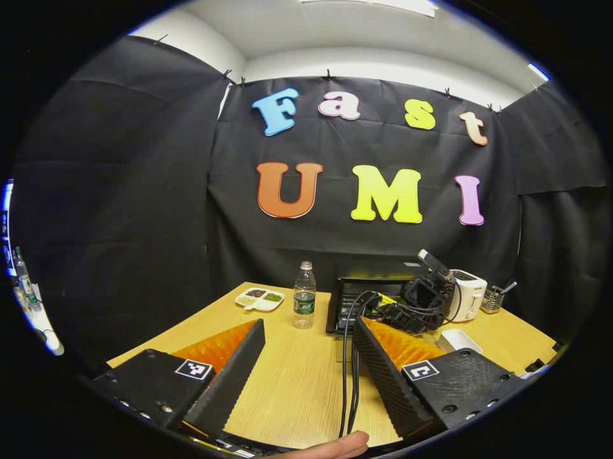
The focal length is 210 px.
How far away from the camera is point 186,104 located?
25.44 inches

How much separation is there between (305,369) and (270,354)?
0.090 meters

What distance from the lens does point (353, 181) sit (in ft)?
2.936

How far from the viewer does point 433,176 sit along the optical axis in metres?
0.834

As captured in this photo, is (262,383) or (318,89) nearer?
(262,383)

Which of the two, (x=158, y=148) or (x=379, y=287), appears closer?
(x=379, y=287)

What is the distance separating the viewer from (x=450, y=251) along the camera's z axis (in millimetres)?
795

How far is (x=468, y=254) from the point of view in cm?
77.0

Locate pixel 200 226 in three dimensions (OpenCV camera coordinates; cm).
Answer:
(-49.6, -1.8, 86.3)

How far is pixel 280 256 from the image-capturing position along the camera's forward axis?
36.10 inches

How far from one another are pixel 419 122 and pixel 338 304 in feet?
3.537

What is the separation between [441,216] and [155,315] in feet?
4.547

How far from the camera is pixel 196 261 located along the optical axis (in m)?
0.850

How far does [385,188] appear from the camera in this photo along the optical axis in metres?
0.873

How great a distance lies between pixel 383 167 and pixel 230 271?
36.99 inches

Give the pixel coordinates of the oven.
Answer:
(355, 291)

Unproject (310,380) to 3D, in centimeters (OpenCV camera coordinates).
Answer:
(0.4, 33.2, 29.1)

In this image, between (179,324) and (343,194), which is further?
(343,194)
